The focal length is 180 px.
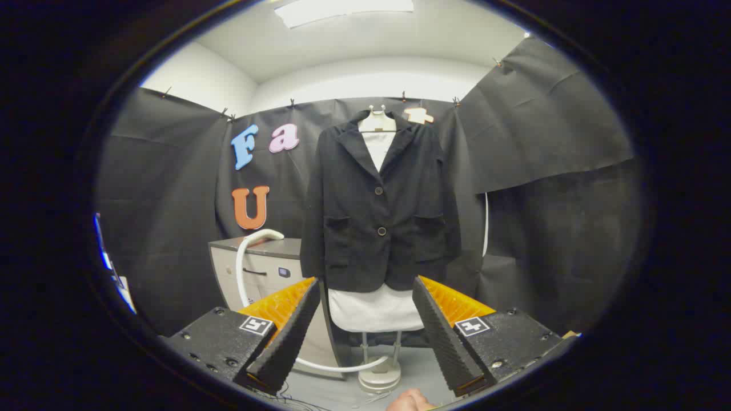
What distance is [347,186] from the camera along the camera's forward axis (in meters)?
0.53

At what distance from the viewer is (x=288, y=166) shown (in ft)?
3.32

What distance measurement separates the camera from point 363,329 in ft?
1.41

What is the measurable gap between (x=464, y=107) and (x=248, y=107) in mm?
1731

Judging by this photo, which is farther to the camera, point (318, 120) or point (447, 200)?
point (318, 120)

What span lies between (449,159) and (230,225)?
59.73 inches

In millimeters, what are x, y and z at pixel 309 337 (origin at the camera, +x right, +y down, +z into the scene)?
(-245, 593, 519)

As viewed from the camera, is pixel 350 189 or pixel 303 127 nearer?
pixel 350 189

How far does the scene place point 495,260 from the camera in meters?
0.82

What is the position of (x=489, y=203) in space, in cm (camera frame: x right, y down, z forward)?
(70.0, -3.2, 91.9)

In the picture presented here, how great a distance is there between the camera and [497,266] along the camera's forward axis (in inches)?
31.51

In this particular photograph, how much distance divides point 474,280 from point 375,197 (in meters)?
0.93

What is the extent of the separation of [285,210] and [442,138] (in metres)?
1.09

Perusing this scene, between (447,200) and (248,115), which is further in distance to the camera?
(248,115)

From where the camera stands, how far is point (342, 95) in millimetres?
1044

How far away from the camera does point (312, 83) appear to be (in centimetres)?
107.2

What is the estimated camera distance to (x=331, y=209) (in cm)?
51.3

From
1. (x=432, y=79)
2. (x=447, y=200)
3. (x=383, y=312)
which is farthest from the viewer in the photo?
(x=432, y=79)

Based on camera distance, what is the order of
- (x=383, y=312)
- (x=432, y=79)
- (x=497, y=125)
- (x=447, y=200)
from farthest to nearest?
(x=432, y=79) > (x=497, y=125) > (x=447, y=200) > (x=383, y=312)

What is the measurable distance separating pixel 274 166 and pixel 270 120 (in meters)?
0.43

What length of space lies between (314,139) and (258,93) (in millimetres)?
997

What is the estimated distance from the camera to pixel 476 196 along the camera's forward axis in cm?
96.1

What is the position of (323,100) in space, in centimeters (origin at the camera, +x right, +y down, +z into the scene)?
(-32.3, -85.1, 102.2)
